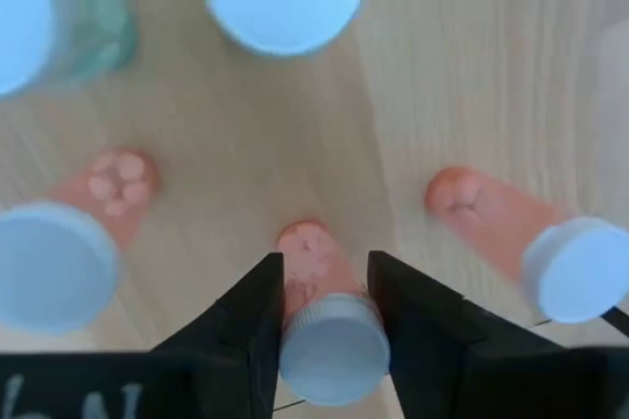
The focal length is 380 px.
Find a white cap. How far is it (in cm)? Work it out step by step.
Location: (582, 257)
Endpoints: (539, 308), (619, 228)
Apparent size = sqrt((619 - 539)**2 + (308 - 228)**2) = 113 px
True size ~ 2.4 cm
Distance from the camera = focal length * true size / apparent size = 380 * 2.4 / 113 = 8.1 cm
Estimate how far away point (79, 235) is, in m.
0.065
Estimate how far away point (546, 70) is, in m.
0.130
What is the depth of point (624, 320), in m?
0.157
